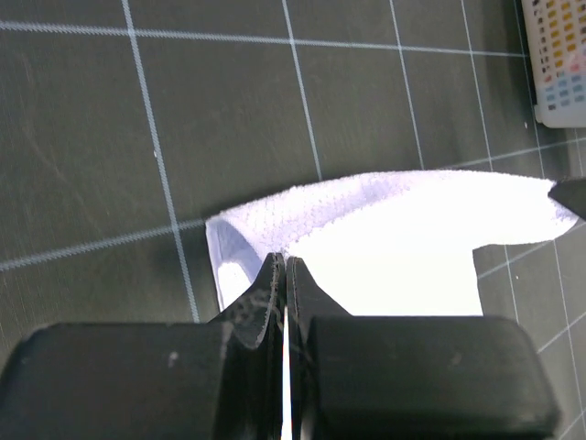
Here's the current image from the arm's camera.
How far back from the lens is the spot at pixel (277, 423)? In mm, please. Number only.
78

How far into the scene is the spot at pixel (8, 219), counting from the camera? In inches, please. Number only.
6.4

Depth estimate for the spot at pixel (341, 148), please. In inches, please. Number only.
10.4

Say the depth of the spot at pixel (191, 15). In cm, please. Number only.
21.1

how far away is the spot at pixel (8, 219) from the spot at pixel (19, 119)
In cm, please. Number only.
4.7

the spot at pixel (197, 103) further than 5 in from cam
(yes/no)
yes

